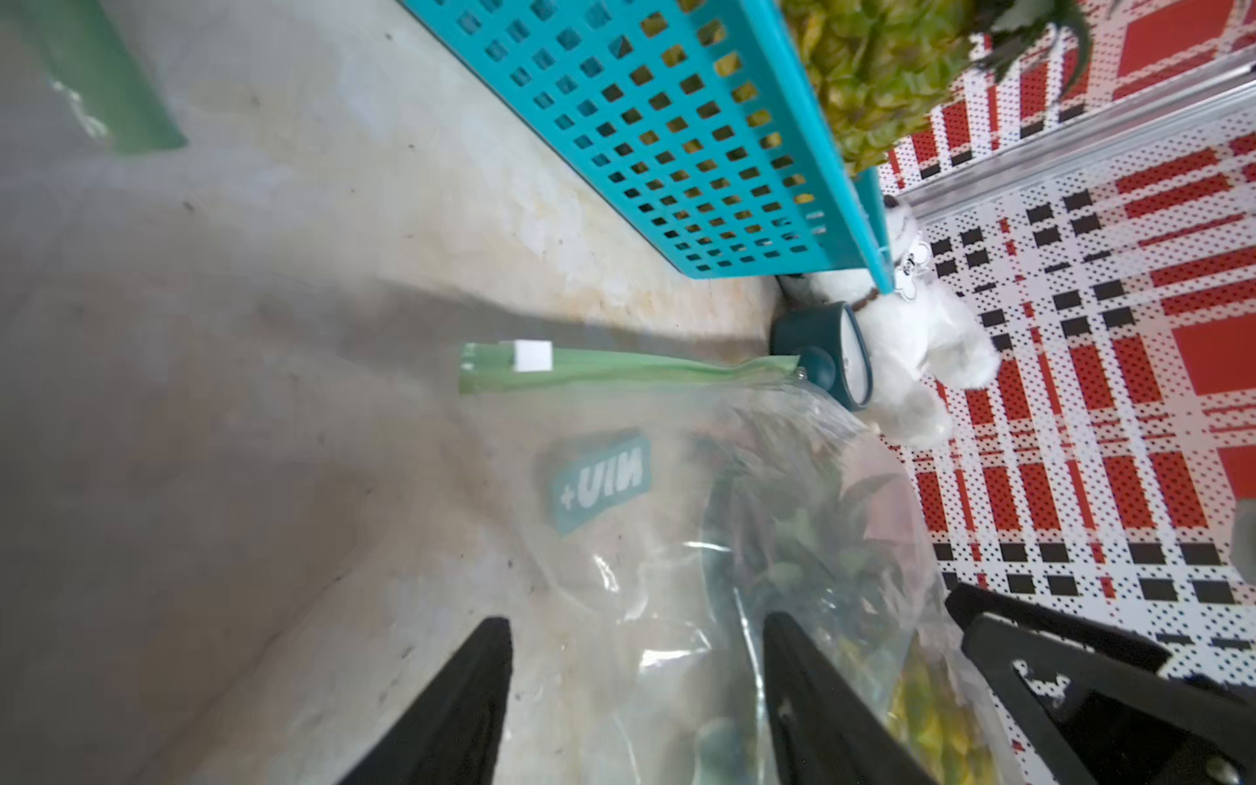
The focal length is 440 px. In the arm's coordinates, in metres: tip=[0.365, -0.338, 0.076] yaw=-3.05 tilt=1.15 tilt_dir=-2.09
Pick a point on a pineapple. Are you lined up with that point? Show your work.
Pineapple: pixel (883, 53)
Where the gripper would land if lowered straight down: (468, 620)
Error right in the picture ~ 0.055 m
Error up in the picture ~ 0.176 m
Picture right, in the arm's axes = (cos(yaw), sin(yaw)) = (cos(-3.05), sin(-3.05)) = (-0.996, -0.091)
Picture up, in the arm's axes = (-sin(yaw), cos(yaw)) = (0.091, -0.996)
Move = error right * picture right + error up * picture up = 0.055 * (-0.996, -0.091) + 0.176 * (0.091, -0.996) = (-0.039, -0.180) m
New position = tip + move = (0.365, -0.338) + (-0.039, -0.180) = (0.326, -0.518) m
Length of the move = sqrt((-0.039)**2 + (-0.180)**2) = 0.184 m
Lined up (within 0.02 m)? 0.184 >= 0.02, so no
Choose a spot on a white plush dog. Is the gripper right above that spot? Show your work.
White plush dog: pixel (922, 331)
Where the gripper would land if lowered straight down: (468, 620)
Error right in the picture ~ 0.350 m
Error up in the picture ~ 0.202 m
Picture right, in the arm's axes = (cos(yaw), sin(yaw)) = (cos(-3.05), sin(-3.05)) = (-0.996, -0.091)
Picture up, in the arm's axes = (-sin(yaw), cos(yaw)) = (0.091, -0.996)
Move = error right * picture right + error up * picture up = 0.350 * (-0.996, -0.091) + 0.202 * (0.091, -0.996) = (-0.330, -0.233) m
New position = tip + move = (0.365, -0.338) + (-0.330, -0.233) = (0.035, -0.571) m
Length of the move = sqrt((-0.330)**2 + (-0.233)**2) = 0.404 m
Lined up (within 0.02 m)? 0.404 >= 0.02, so no
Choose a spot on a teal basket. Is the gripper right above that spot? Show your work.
Teal basket: pixel (708, 154)
Where the gripper would land if lowered straight down: (468, 620)
Error right in the picture ~ 0.034 m
Error up in the picture ~ 0.155 m
Picture right, in the arm's axes = (cos(yaw), sin(yaw)) = (cos(-3.05), sin(-3.05)) = (-0.996, -0.091)
Picture up, in the arm's axes = (-sin(yaw), cos(yaw)) = (0.091, -0.996)
Move = error right * picture right + error up * picture up = 0.034 * (-0.996, -0.091) + 0.155 * (0.091, -0.996) = (-0.020, -0.157) m
New position = tip + move = (0.365, -0.338) + (-0.020, -0.157) = (0.345, -0.495) m
Length of the move = sqrt((-0.020)**2 + (-0.157)**2) = 0.158 m
Lined up (within 0.02 m)? 0.158 >= 0.02, so no
